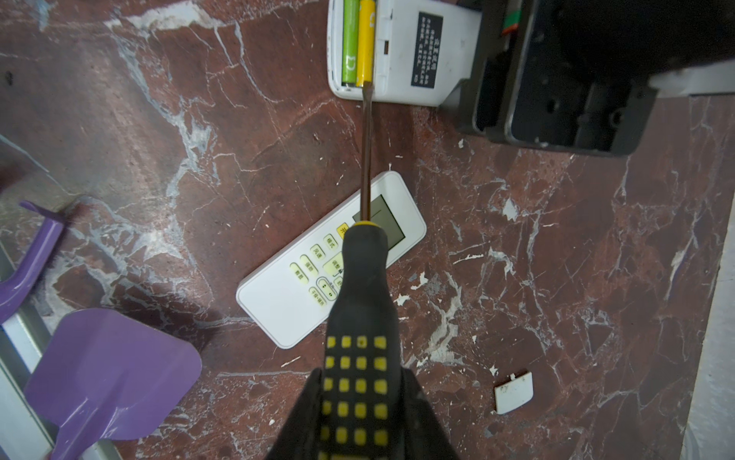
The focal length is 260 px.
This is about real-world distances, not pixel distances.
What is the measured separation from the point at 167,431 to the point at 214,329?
7.7cm

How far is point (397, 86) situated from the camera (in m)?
0.161

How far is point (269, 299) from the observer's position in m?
0.168

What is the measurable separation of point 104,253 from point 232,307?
7.6 cm

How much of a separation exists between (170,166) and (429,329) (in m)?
0.226

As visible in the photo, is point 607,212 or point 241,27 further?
point 607,212

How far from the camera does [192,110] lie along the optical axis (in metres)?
0.149

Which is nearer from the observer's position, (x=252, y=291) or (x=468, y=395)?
(x=252, y=291)

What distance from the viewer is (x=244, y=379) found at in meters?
0.191

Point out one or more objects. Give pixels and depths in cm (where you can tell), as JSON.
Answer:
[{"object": "remote control", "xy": [410, 52], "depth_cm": 15.7}, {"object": "marble table", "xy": [557, 279], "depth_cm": 27.1}, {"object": "screwdriver", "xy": [364, 286]}]

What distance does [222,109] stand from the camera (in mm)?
153

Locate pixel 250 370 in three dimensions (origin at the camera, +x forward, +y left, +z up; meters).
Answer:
(0.192, 0.079, -0.096)

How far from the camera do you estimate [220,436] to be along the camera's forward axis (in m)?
0.194

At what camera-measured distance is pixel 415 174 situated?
198 millimetres

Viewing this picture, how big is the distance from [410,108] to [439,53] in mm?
35

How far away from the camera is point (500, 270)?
245 mm

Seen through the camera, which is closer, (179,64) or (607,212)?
(179,64)

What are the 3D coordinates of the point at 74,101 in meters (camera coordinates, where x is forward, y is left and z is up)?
(0.133, 0.146, 0.063)
